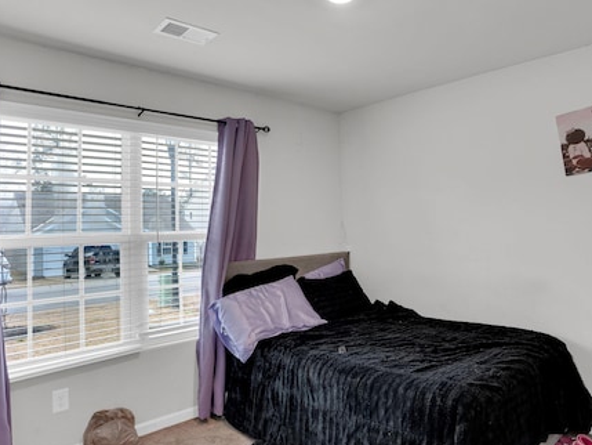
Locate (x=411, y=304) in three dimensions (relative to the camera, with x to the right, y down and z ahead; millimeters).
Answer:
(926, 655, 3443)

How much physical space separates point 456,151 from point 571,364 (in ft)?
5.19

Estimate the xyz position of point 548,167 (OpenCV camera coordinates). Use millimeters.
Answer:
(1583, -340, 2683)

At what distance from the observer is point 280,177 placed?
11.7 ft

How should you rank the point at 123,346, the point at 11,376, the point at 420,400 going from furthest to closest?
the point at 123,346
the point at 11,376
the point at 420,400

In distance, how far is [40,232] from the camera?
99.3 inches

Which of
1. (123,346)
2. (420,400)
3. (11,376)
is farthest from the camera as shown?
(123,346)

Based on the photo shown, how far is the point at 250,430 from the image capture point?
2.67 m

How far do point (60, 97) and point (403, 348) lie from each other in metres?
2.35

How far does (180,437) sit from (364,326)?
1353 mm

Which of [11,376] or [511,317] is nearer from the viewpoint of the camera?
[11,376]

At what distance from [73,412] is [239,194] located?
1.66 meters

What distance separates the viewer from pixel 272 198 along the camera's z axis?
3495mm

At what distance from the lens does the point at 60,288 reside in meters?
2.58

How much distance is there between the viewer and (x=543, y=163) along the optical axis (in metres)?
2.71

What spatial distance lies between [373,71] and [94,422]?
274cm

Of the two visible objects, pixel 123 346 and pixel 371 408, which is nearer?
pixel 371 408

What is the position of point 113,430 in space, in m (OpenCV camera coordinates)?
(-1.04, 1.19, 2.56)

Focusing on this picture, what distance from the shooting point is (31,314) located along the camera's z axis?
2468mm

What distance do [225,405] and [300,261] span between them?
1221 millimetres

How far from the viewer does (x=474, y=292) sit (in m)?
3.05

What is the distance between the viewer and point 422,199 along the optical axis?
337 centimetres
